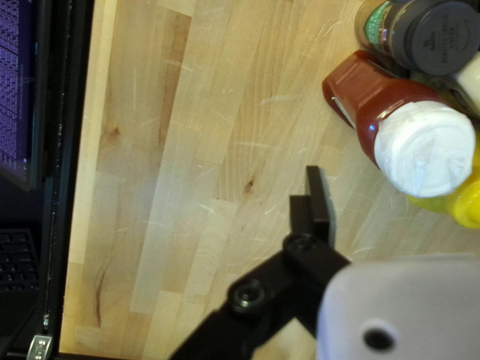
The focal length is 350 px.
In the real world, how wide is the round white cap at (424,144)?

Approximately 2 inches

